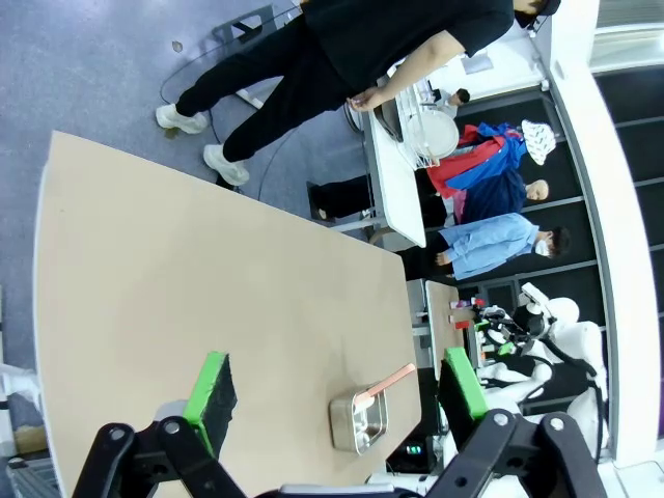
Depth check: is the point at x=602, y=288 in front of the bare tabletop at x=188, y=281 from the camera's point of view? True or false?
False
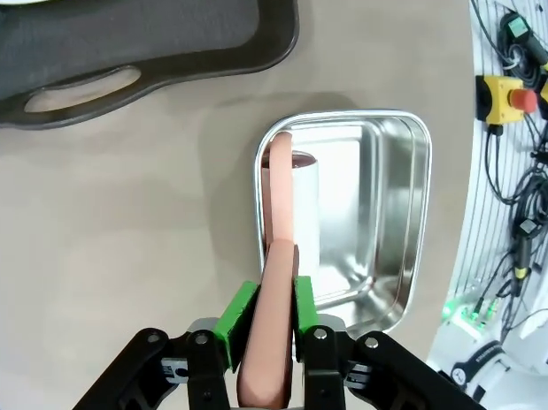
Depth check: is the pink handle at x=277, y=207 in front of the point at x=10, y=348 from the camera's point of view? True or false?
True
